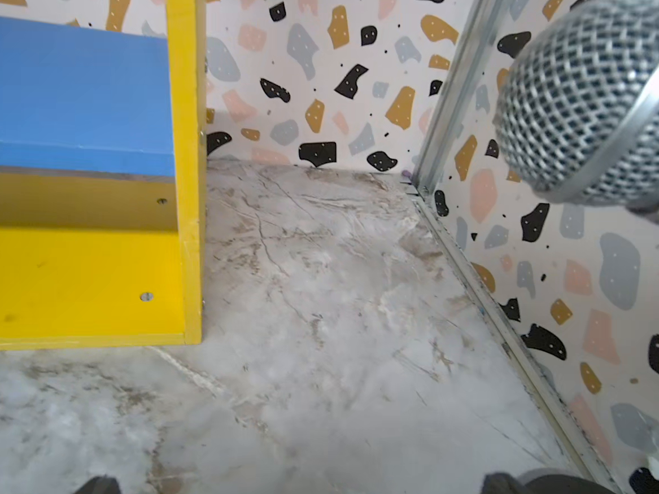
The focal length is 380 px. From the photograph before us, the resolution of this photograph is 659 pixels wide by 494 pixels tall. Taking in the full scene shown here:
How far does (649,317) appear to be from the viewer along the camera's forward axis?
0.316 meters

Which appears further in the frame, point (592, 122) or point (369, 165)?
point (369, 165)

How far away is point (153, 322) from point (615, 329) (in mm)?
381

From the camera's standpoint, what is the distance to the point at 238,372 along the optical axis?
0.266 m

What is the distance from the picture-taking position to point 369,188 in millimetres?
514

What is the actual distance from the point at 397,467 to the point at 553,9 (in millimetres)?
440

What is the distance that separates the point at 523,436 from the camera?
281 millimetres

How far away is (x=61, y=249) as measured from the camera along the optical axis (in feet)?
0.995

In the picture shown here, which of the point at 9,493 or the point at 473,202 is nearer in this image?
the point at 9,493

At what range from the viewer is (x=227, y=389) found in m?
0.255

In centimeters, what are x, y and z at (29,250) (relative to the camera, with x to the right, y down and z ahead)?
(-24.7, 0.3, 29.5)

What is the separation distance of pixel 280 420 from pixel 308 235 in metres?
0.202

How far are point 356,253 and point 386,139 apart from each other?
23.3 centimetres

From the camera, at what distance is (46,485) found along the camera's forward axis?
188 millimetres

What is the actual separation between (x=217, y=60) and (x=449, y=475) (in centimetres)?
46.6

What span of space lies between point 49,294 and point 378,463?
0.860ft

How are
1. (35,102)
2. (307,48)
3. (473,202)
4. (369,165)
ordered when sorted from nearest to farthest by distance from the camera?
(35,102), (307,48), (473,202), (369,165)

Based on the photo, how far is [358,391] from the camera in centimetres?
27.9

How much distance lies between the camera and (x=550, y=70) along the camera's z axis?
10.3cm

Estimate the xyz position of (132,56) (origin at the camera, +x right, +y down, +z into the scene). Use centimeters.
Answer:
(-14.8, -13.2, 28.6)

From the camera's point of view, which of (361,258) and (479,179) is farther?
(479,179)

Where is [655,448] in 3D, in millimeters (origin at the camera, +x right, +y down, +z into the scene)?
(250, 146, 300)

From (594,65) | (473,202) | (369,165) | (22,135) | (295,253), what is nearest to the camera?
(594,65)
